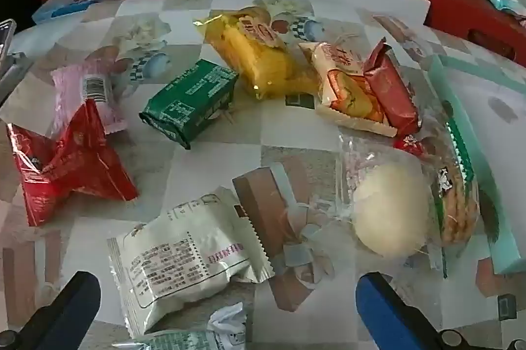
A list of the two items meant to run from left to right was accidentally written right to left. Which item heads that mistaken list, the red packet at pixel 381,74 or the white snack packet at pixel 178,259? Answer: the red packet
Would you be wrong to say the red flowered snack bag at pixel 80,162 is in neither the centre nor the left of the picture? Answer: yes
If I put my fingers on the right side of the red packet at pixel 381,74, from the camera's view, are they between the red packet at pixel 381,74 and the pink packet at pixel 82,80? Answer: no
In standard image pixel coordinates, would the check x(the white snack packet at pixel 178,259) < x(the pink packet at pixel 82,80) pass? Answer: no
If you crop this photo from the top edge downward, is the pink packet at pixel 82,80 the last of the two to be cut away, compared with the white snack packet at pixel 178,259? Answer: no
